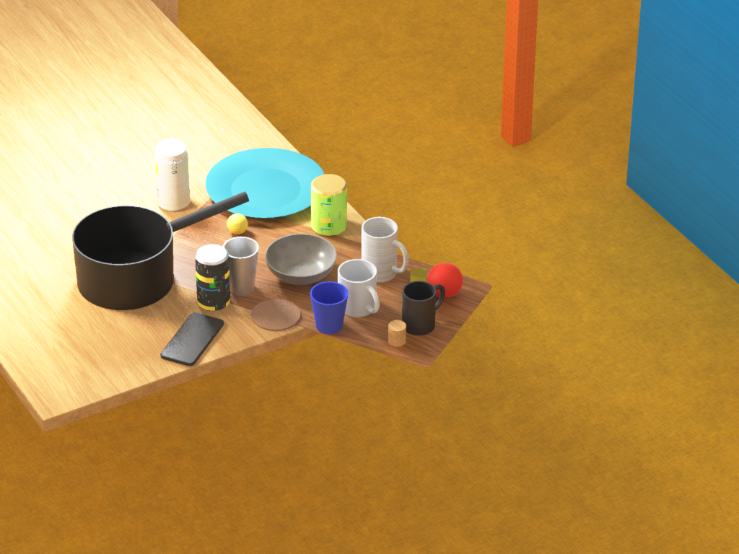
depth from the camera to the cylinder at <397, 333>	4.98 m
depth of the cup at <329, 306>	4.98 m
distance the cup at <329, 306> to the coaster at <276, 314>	0.15 m
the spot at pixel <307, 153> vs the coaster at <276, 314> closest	The coaster at <276, 314>
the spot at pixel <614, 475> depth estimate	5.80 m
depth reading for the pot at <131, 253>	5.23 m
